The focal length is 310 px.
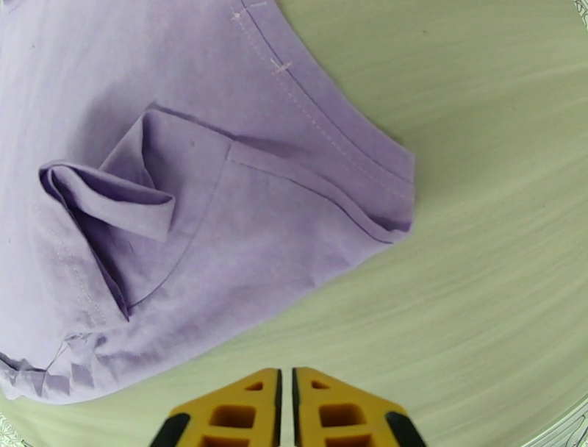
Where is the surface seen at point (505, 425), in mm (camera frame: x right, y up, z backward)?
(179, -166, -163)

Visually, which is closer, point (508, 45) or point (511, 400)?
point (508, 45)

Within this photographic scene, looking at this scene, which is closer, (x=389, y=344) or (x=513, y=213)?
(x=513, y=213)

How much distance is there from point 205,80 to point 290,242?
8.5cm

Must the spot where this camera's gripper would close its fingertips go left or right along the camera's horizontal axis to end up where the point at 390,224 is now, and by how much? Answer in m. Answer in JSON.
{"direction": "right", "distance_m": 0.042}

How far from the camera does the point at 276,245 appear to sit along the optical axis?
143 mm

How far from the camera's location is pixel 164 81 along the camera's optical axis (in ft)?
0.422

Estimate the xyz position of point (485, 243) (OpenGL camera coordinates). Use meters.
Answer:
(0.097, -0.008, -0.132)

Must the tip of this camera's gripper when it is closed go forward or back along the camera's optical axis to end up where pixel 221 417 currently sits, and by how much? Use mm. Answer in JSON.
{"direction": "back", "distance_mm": 25}

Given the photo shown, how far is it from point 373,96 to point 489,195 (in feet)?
0.240

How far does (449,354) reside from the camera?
149mm

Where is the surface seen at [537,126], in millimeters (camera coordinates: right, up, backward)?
(128, 52, -113)

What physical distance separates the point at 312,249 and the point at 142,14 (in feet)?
0.511

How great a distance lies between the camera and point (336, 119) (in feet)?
0.415

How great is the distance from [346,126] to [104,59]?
139 mm

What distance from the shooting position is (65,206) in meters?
0.125

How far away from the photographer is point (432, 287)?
14.0cm

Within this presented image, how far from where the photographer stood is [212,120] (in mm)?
131

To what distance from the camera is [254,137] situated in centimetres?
13.2

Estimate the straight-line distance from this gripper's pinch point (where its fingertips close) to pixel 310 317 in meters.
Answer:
0.061

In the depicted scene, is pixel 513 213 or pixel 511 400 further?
pixel 511 400

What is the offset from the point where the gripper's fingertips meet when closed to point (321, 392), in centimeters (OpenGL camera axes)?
(0.5, 0.6, 1.8)

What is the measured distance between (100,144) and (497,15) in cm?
22.6

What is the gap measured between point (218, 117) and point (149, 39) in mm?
63

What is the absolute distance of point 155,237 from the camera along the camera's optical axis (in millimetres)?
138
